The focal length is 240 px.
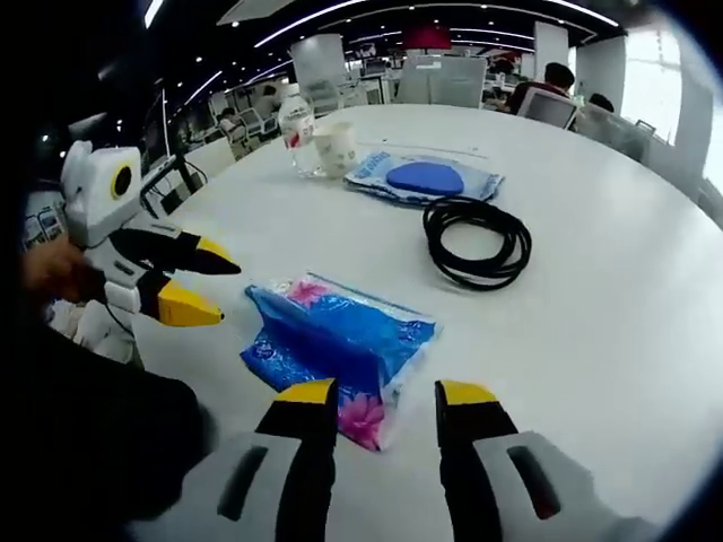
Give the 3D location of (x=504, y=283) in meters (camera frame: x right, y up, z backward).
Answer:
(0.113, -0.008, -0.196)

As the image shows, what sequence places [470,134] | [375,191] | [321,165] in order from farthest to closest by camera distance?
[470,134]
[321,165]
[375,191]

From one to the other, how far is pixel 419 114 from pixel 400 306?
2.605 feet

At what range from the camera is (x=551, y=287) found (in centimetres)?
19.0

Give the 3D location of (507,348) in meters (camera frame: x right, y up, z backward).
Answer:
(0.100, -0.057, -0.161)

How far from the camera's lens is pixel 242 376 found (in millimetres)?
169

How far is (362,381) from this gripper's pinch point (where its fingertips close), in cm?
3.3

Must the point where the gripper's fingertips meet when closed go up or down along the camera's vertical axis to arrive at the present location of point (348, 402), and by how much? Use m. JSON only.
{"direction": "down", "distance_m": 0.031}

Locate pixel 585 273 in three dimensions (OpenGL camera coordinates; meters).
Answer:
(0.229, 0.002, -0.193)

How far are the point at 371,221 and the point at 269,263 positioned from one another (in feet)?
0.435

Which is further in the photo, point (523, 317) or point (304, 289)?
point (304, 289)

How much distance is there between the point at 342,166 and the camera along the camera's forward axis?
14.24 inches

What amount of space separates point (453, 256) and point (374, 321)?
0.321 ft

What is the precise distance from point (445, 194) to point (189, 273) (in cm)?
39.0

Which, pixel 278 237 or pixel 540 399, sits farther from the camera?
pixel 278 237

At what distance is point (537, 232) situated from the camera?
0.242 m

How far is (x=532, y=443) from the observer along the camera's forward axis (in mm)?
47

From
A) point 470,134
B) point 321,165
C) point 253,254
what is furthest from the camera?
point 470,134

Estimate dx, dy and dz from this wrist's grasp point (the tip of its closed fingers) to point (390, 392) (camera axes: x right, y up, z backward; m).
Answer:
(-0.004, -0.024, -0.020)

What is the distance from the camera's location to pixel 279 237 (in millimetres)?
292

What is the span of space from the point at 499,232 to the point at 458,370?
0.170 metres

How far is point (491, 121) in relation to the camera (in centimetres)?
61.9

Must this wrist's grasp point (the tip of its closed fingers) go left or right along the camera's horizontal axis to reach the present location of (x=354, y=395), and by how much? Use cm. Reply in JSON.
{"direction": "left", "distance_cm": 2.9}

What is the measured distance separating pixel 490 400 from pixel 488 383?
82 millimetres

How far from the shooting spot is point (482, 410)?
73mm

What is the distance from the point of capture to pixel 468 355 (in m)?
0.164

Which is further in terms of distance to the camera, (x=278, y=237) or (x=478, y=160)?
(x=478, y=160)
